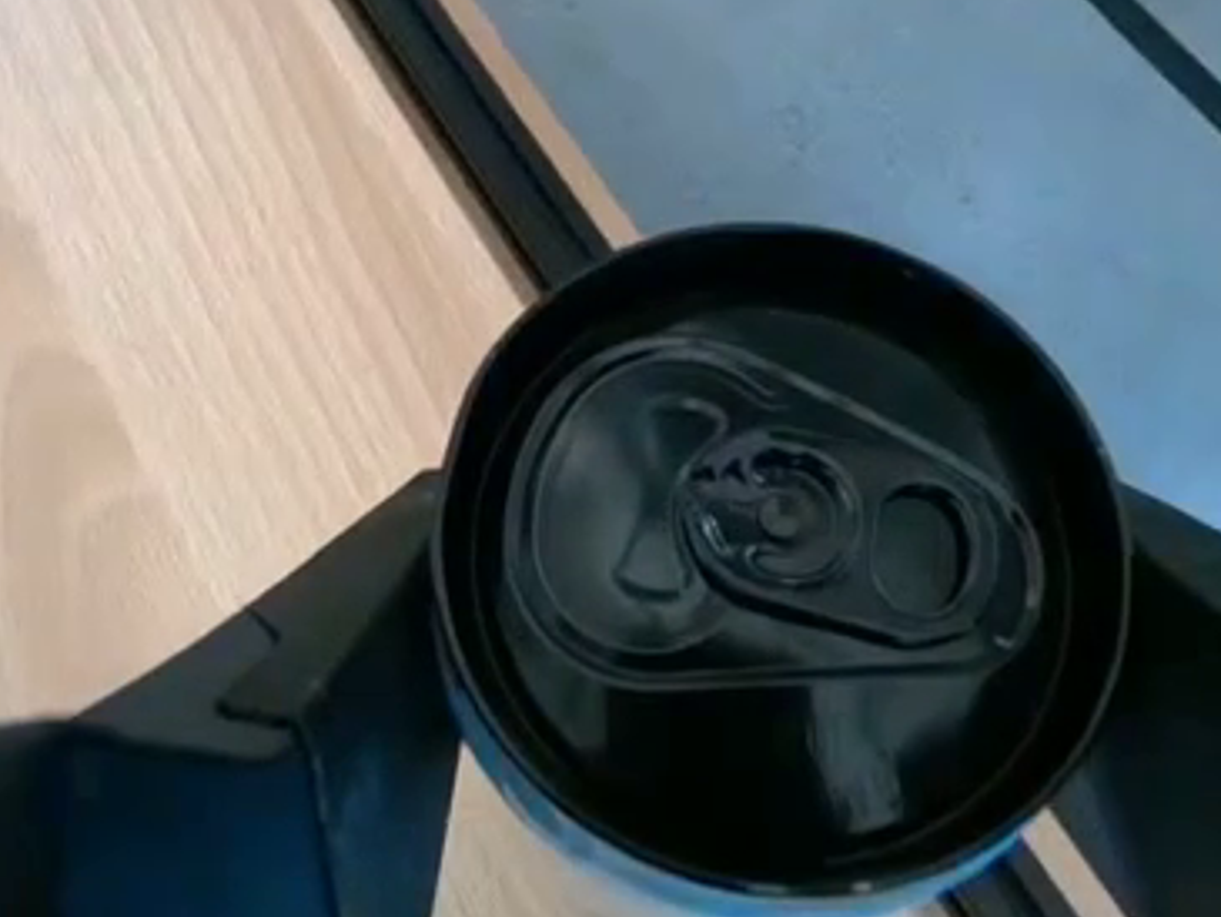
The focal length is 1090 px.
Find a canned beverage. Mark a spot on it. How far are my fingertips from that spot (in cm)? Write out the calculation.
Where the fingertips would meet: pixel (764, 531), depth: about 10.9 cm
Canned beverage: pixel (784, 550), depth: about 9.0 cm
Ahead = object depth - fingertip depth = 9.0 - 10.9 = -1.9 cm
Right of the fingertips: about 0.0 cm
Down from the fingertips: about -0.2 cm
Straight-line distance = sqrt(ahead^2 + right^2 + down^2) = sqrt((-1.9)^2 + 0.0^2 + (-0.2)^2) = 1.9 cm
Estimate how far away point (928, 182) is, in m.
1.364
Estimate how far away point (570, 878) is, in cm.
20.7
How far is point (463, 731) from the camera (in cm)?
9.3
